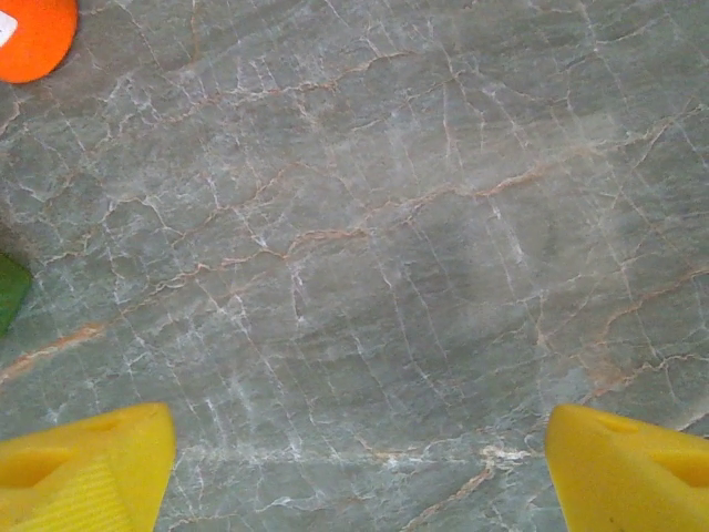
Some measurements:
> In which horizontal direction in the image must the orange cylindrical bottle located at 38,28 be moved to line up with the gripper? Answer in JSON.
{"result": "right"}
> Is the green box located at 16,279 within reach for the gripper fingertips if they can only go 30 cm in a straight line? Answer in JSON.
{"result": true}
> Picture-wise, is the orange cylindrical bottle located at 38,28 up or down from the green box located at 16,279? Answer in JSON.
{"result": "up"}
> would the gripper's fingertips end up short of the orange cylindrical bottle located at 38,28 after going 8 cm forward? Answer in JSON.
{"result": true}
